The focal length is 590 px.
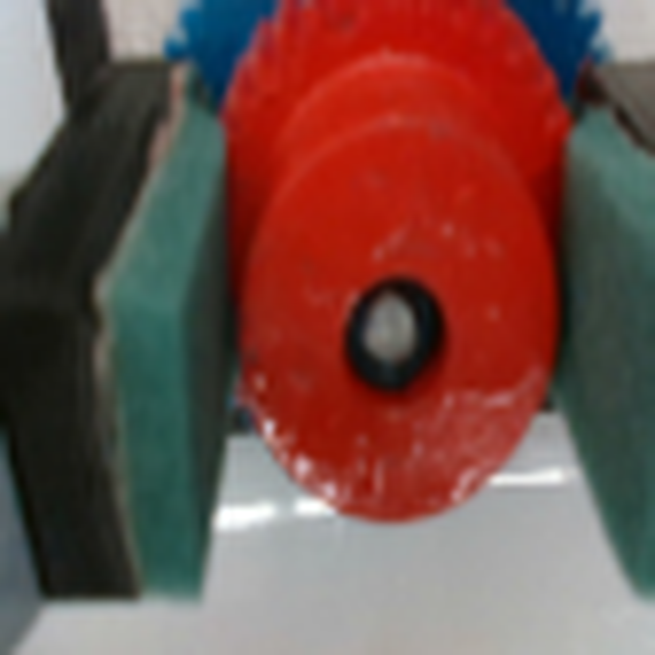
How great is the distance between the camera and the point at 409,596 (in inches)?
14.03

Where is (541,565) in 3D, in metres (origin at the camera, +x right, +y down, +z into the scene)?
(0.137, 0.153, 0.349)

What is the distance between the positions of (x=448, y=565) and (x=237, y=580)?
0.135 meters

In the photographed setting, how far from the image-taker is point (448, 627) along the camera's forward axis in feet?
1.194

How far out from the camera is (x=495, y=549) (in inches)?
13.61

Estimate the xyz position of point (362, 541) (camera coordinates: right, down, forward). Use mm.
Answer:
(20, 130, 344)

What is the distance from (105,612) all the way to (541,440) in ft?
1.017

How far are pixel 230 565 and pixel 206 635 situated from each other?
0.222ft

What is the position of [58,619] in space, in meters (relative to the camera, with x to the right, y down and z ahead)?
(-0.192, 0.205, 0.364)

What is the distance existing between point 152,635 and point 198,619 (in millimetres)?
40

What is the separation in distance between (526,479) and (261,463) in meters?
0.157

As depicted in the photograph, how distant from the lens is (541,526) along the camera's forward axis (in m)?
0.341

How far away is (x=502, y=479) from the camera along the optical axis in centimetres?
33.1

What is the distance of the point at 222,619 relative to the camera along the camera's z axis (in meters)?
0.363

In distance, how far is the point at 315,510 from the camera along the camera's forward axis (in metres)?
0.338

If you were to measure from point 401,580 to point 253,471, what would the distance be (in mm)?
122

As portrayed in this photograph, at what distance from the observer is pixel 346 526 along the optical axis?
0.341 m

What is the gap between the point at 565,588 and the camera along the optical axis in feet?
1.161
